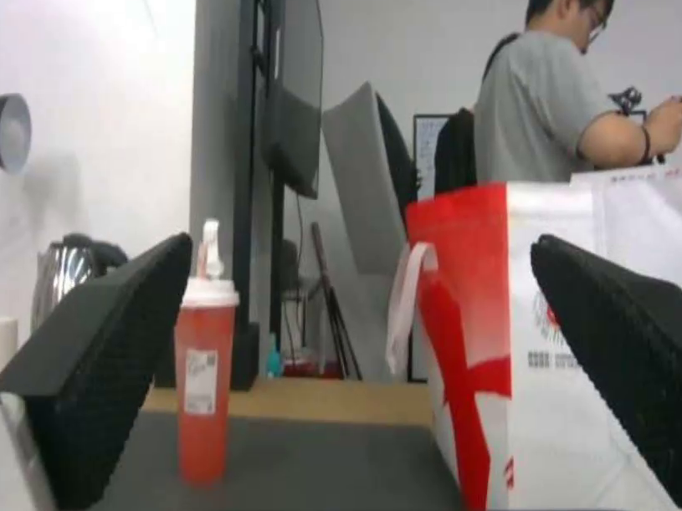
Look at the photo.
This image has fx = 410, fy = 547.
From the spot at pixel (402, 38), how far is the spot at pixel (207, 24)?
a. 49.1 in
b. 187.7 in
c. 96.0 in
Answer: c. 96.0 in
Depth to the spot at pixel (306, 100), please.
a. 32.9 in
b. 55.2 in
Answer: b. 55.2 in
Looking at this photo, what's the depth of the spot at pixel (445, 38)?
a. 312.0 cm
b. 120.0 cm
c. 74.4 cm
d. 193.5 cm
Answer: a. 312.0 cm
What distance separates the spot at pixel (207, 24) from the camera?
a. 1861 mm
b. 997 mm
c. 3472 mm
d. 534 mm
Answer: b. 997 mm
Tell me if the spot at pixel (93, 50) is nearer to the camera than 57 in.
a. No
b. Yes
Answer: b. Yes
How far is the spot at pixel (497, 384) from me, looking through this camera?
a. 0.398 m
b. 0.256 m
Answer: a. 0.398 m
